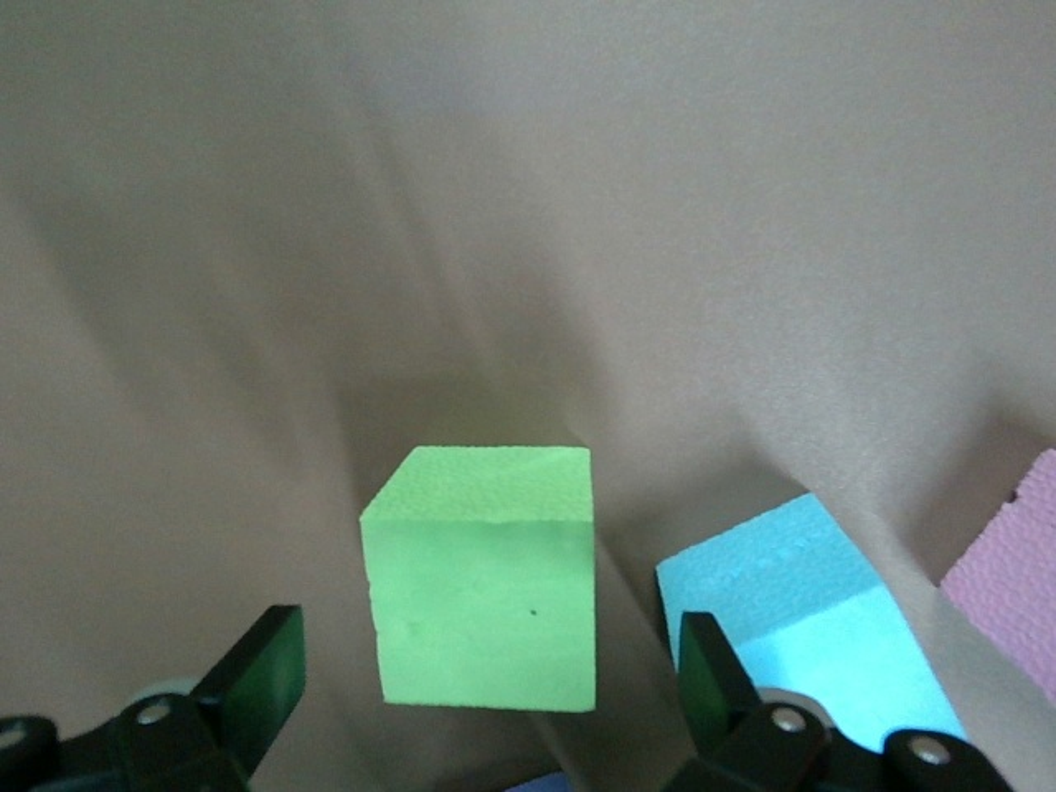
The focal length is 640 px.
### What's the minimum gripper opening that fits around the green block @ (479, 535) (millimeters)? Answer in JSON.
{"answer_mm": 60}

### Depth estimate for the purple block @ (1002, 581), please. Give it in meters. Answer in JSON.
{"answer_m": 0.20}

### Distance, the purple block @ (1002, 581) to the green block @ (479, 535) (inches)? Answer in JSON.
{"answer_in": 7}

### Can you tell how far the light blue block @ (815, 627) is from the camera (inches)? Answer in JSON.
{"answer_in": 6}

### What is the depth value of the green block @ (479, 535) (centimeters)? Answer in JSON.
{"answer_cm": 17}

